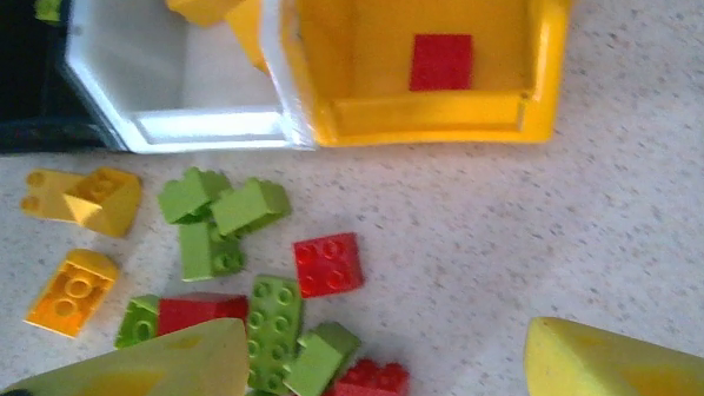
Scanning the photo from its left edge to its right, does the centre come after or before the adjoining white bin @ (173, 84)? after
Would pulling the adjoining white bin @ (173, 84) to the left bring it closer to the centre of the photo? no
